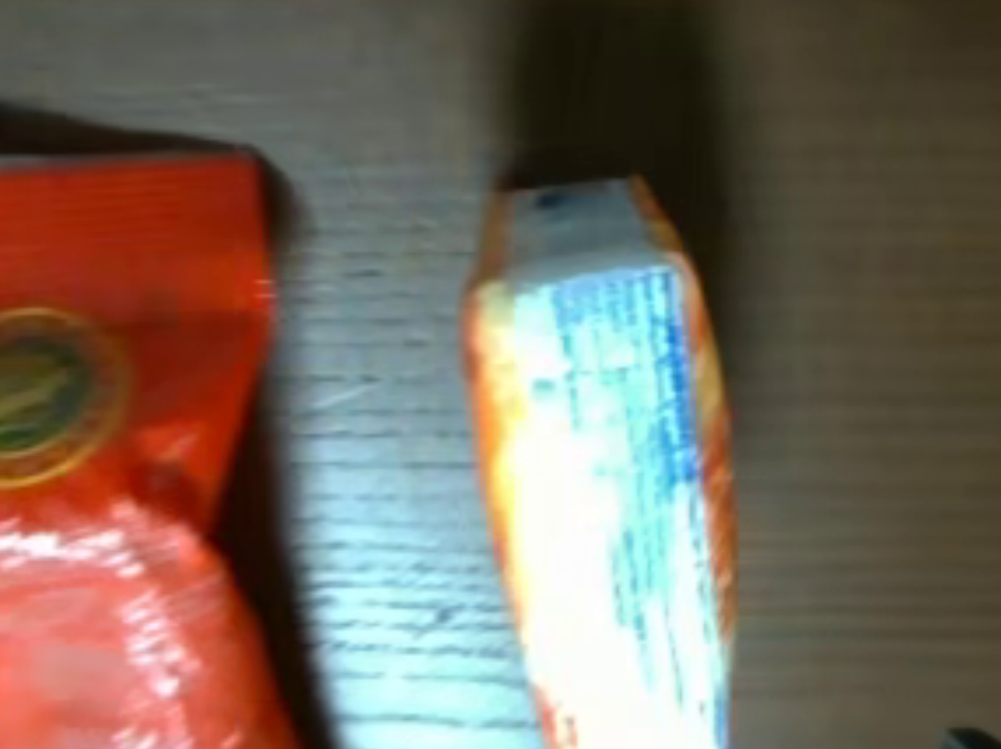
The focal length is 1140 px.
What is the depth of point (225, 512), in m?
0.197
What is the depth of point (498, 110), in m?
0.173
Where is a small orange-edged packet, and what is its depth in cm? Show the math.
Pixel: (596, 386)
Endpoints: (489, 500), (728, 465)
Span in pixels = sqrt((728 - 489)^2 + (500 - 465)^2) = 242 px
True span ≈ 3.0 cm
Distance from the camera = focal length * true span / span in pixels = 1140 * 3.0 / 242 = 14.1 cm
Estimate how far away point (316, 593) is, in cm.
20.4
